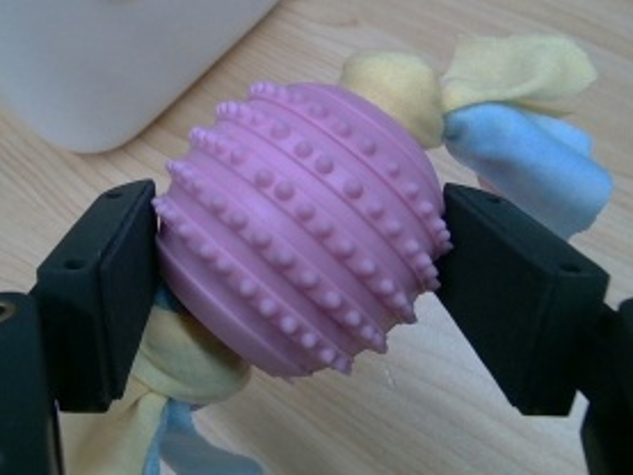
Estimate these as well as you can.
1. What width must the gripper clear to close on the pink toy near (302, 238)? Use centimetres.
Around 4.8cm
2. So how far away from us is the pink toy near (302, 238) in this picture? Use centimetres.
Around 7.8cm
